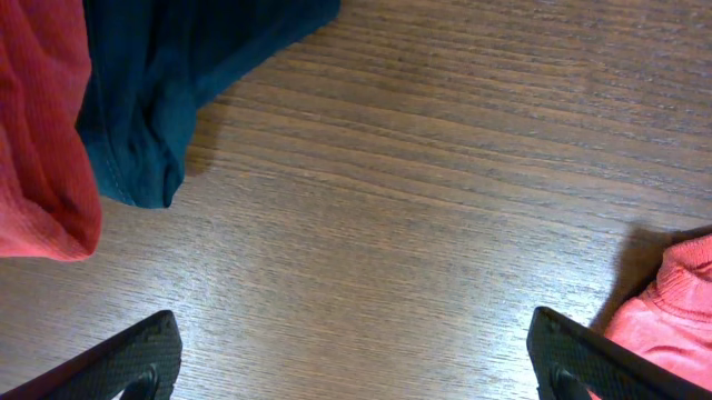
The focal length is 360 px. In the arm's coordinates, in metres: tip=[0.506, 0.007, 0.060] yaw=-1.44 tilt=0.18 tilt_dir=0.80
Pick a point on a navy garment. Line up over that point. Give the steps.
Navy garment: at (174, 48)
Spot straight below the gripper: (372, 230)
Gap right in the image ≈ -0.066 m
Gap up in the image ≈ 0.072 m
Image right, in the arm's axes = (cos(yaw), sin(yaw)) = (cos(-1.44), sin(-1.44)) = (0.130, -0.991)
Image up, in the arm's axes = (-sin(yaw), cos(yaw)) = (0.991, 0.130)
Move = gap right · image right + gap up · image up = -0.066 · (0.130, -0.991) + 0.072 · (0.991, 0.130) = (0.063, 0.075) m
Goal = tip + move = (0.506, 0.007) + (0.063, 0.075) = (0.569, 0.082) m
Length of the move = √(0.063² + 0.075²) = 0.098 m
Already lined up (within 0.02 m)? 0.098 ≥ 0.02, so no
